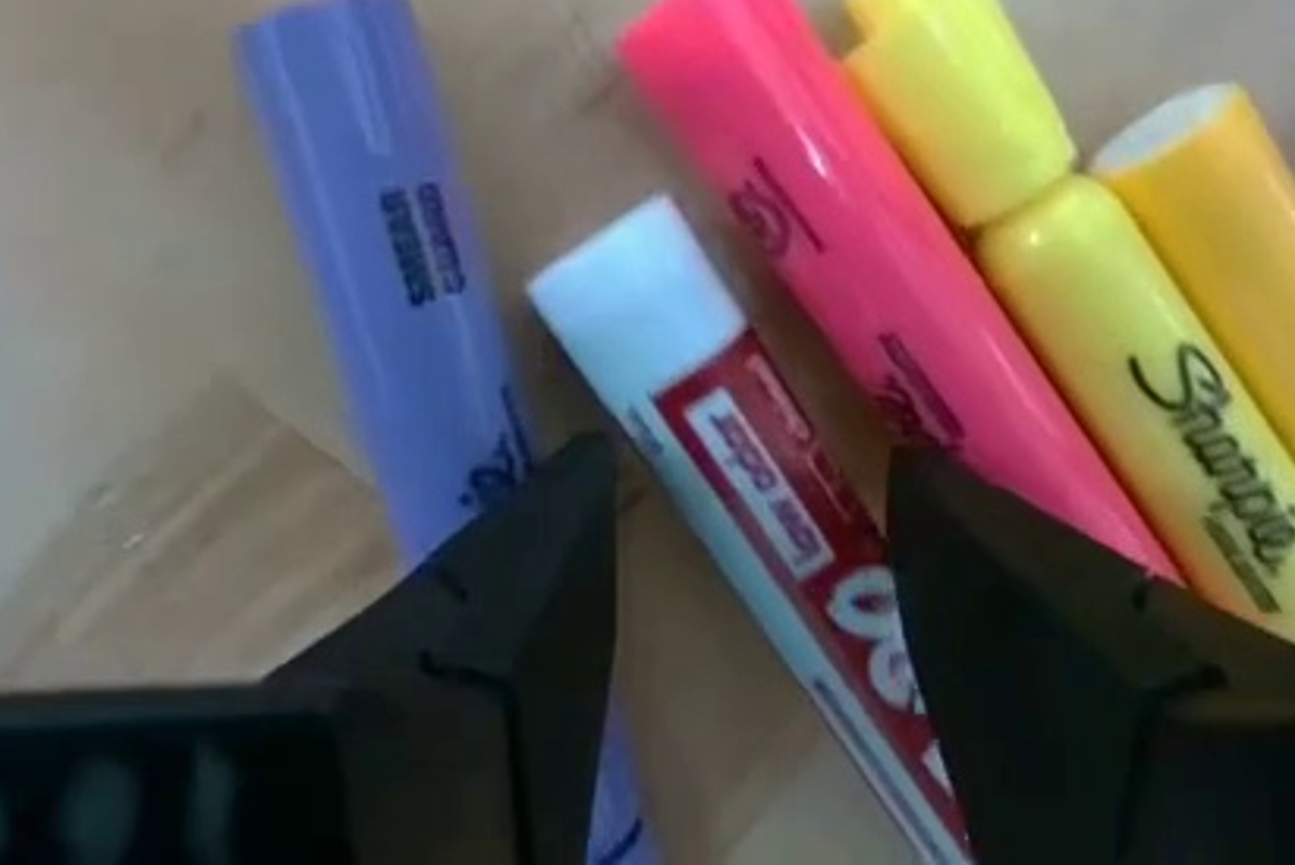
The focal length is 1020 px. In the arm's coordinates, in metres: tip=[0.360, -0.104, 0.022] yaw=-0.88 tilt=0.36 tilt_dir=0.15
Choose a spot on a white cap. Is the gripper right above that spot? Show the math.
White cap: pixel (642, 297)
Going straight down, the gripper lands at: (766, 485)
Gap right in the image ≈ -0.013 m
Gap up in the image ≈ 0.020 m
Image right, in the arm's axes = (cos(yaw), sin(yaw)) = (cos(-0.88), sin(-0.88)) = (0.637, -0.771)
Image up, in the arm's axes = (-sin(yaw), cos(yaw)) = (0.771, 0.637)
Move = gap right × image right + gap up × image up = -0.013 × (0.637, -0.771) + 0.020 × (0.771, 0.637) = (0.007, 0.023) m
Goal = tip + move = (0.360, -0.104) + (0.007, 0.023) = (0.367, -0.081) m
Length of the move = √(0.007² + 0.023²) = 0.024 m
Lined up (within 0.02 m)? 0.024 ≥ 0.02, so no
